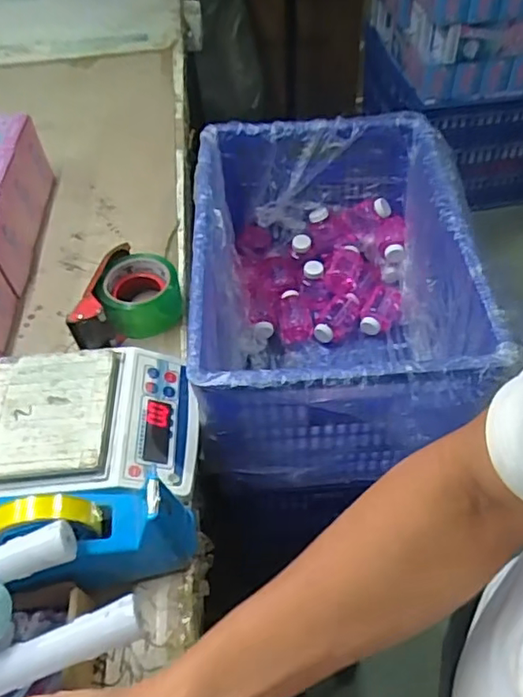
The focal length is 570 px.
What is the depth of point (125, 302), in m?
0.709
